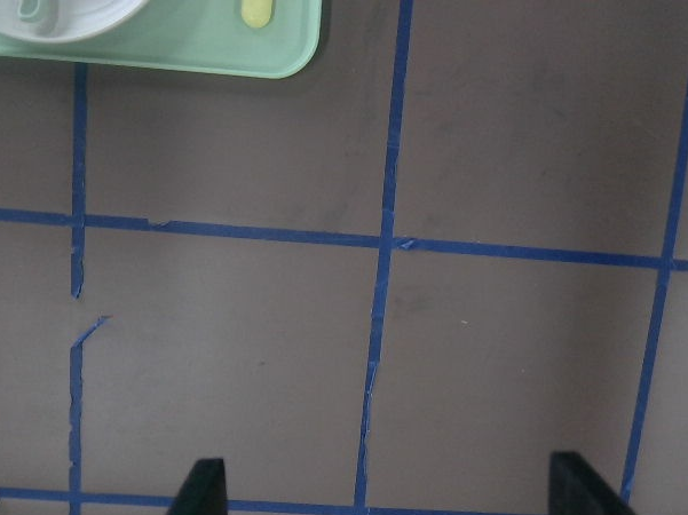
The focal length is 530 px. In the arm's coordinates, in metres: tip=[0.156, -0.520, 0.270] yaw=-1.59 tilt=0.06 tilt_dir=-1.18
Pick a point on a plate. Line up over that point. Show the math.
Plate: at (48, 22)
Where the gripper would land: (344, 318)
Error right in the picture ≈ -0.216 m
Error up in the picture ≈ 0.233 m
Picture right, in the arm's axes = (cos(yaw), sin(yaw)) = (cos(-1.59), sin(-1.59)) = (-0.019, -1.000)
Picture up, in the arm's axes = (-sin(yaw), cos(yaw)) = (1.000, -0.019)
Move = error right * picture right + error up * picture up = -0.216 * (-0.019, -1.000) + 0.233 * (1.000, -0.019) = (0.237, 0.212) m
New position = tip + move = (0.156, -0.520) + (0.237, 0.212) = (0.393, -0.308) m
Distance to move = sqrt(0.237^2 + 0.212^2) = 0.318 m
Already lined up (within 0.02 m)? 0.318 >= 0.02, so no
